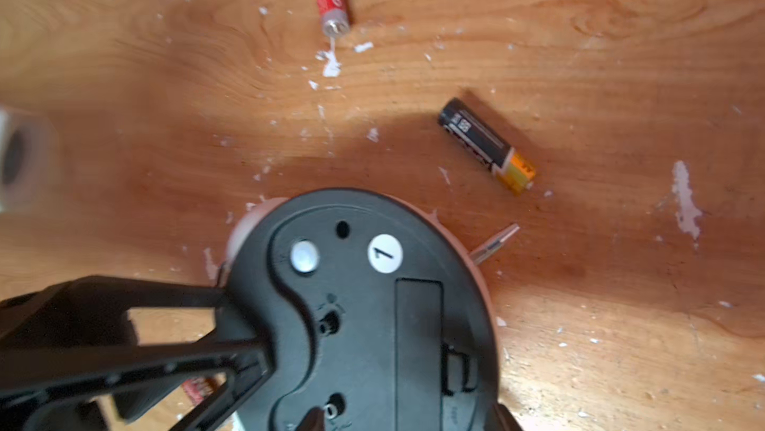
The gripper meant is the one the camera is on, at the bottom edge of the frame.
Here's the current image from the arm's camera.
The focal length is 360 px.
<question>What move do the gripper fingers need, in their own frame, to reach the black-and-gold battery?</question>
<answer>3.4 cm right, 4.6 cm up and 8.5 cm forward.</answer>
